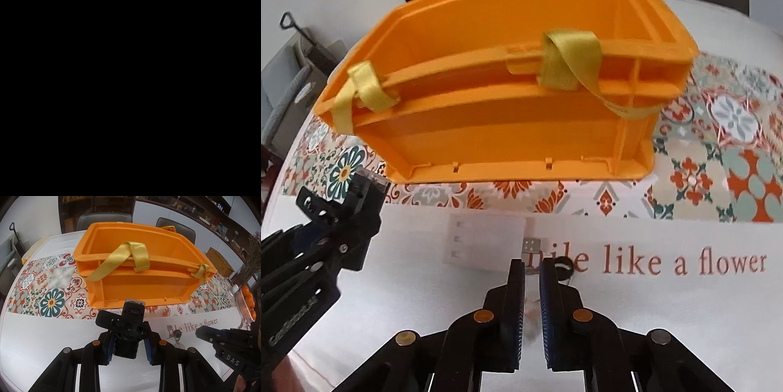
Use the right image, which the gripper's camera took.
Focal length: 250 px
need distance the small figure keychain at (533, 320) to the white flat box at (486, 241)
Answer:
78 mm
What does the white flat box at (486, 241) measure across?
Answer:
48 mm
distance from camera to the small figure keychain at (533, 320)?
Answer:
197 mm
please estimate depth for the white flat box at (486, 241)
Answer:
215 mm
